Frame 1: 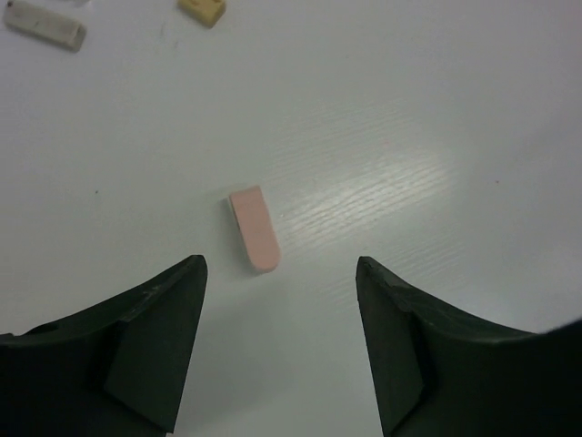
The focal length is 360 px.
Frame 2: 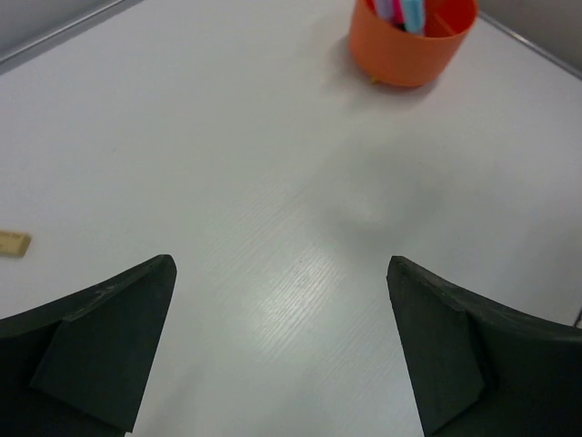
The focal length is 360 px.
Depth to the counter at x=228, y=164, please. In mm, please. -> The counter at x=228, y=164 sits about 416 millimetres away.
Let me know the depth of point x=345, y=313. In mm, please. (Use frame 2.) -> 359 millimetres from the camera.
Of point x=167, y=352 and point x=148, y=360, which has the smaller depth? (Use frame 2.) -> Point x=148, y=360 is nearer.
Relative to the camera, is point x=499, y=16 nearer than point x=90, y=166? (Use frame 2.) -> no
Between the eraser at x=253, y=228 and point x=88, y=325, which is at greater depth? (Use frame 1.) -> The eraser at x=253, y=228 is the farther one.
